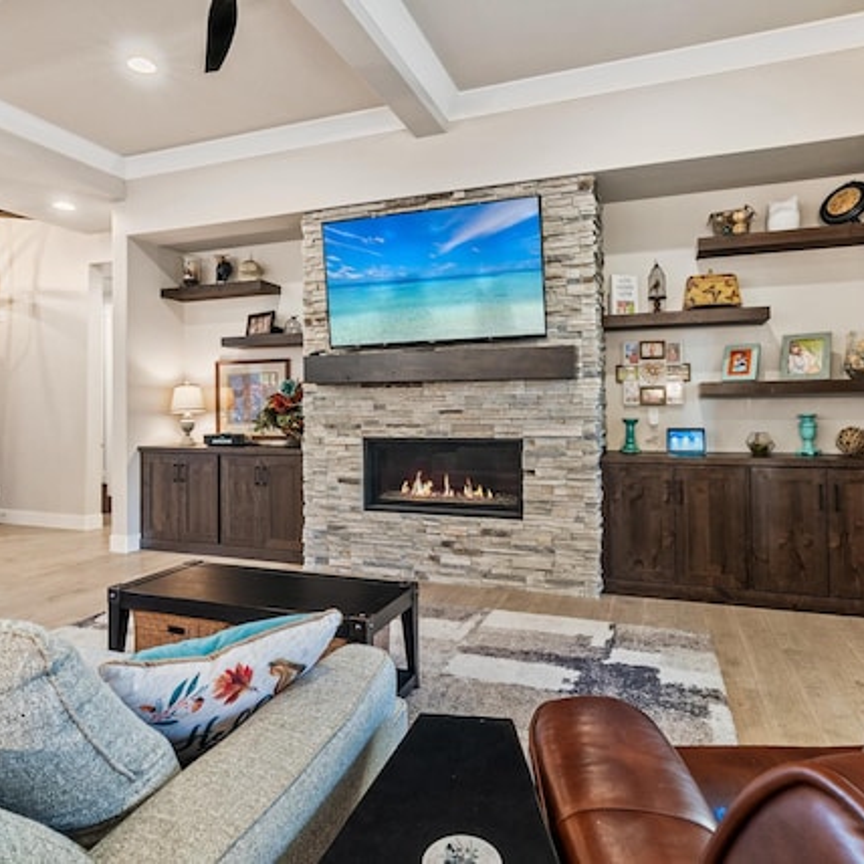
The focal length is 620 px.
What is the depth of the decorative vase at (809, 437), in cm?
377.3
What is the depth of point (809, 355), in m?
3.83
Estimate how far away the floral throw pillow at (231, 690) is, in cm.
102.2
